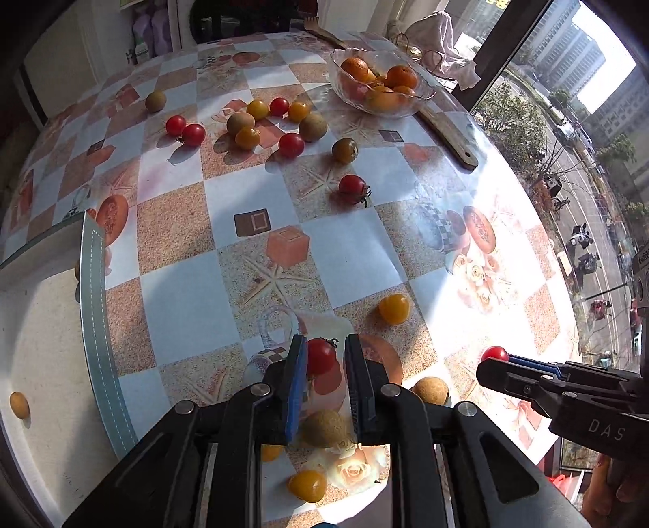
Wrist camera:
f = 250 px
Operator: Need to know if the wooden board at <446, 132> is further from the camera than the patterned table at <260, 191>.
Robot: yes
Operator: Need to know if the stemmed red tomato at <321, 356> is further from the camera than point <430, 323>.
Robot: no
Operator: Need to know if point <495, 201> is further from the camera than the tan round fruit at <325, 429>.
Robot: yes
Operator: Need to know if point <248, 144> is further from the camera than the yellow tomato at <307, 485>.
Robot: yes
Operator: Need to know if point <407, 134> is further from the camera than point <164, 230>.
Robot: yes
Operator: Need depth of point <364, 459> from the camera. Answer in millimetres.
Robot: That's 137 mm.
